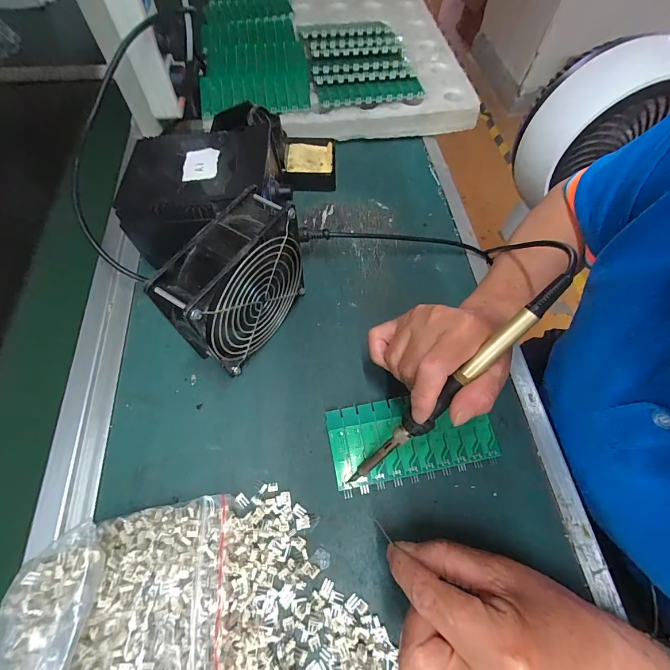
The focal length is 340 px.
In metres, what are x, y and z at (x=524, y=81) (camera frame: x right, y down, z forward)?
(0.980, -1.313, 1.735)

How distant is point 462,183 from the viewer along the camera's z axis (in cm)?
155.7

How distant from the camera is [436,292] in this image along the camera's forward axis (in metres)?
0.359

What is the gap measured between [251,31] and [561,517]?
0.723 metres

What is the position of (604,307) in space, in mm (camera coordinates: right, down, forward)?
(210, -21, 262)

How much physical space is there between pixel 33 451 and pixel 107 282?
0.215m

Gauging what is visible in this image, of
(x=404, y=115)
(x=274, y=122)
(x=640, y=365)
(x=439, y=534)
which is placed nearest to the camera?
(x=640, y=365)

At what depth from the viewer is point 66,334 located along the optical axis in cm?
41.8

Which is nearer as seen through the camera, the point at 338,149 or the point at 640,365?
the point at 640,365

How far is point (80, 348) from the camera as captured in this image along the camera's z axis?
33.6 cm

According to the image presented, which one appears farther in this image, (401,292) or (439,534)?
(401,292)

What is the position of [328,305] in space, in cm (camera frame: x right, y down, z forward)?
(-0.6, -3.1, 35.3)

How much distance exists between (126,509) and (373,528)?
0.193 metres

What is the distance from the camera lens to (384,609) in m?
0.239

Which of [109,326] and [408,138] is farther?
[408,138]

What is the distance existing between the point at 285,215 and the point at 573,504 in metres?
0.321

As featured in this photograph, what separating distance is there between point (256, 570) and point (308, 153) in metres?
0.444

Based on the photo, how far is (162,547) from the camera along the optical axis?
0.750ft

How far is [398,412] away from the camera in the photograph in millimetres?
290

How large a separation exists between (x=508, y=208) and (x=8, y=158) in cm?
171.4

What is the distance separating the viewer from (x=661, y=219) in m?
0.220

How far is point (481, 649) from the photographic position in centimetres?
15.5

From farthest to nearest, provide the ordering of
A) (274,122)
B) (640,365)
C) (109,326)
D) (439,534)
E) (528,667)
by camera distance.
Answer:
(274,122), (109,326), (439,534), (640,365), (528,667)
